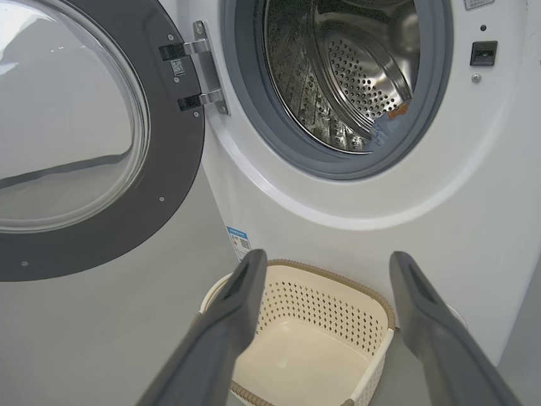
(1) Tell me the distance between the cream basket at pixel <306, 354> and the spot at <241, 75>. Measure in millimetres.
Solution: 475
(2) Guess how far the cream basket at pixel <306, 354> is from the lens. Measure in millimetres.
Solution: 548
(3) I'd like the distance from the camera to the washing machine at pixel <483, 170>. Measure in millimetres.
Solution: 297
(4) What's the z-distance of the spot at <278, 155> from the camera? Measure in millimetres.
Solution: 520
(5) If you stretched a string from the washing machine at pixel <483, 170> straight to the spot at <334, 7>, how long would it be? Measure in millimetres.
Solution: 488
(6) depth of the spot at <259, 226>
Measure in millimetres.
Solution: 633
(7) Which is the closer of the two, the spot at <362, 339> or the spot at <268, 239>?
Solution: spot at <362, 339>
